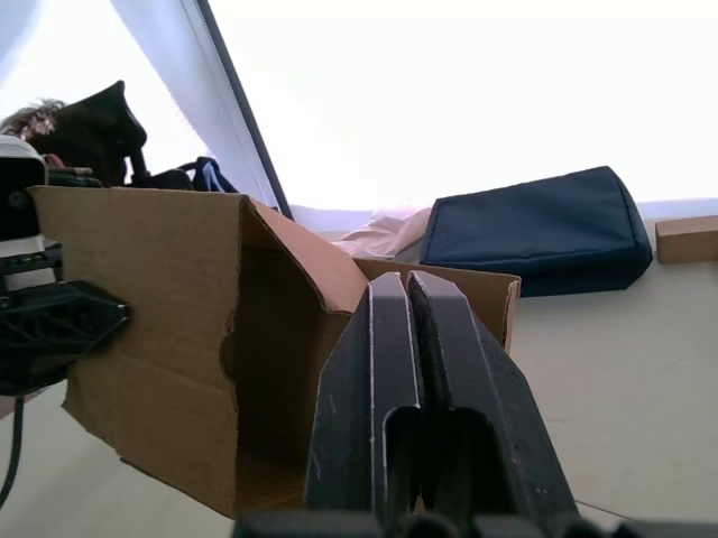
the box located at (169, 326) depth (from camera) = 13.5 cm
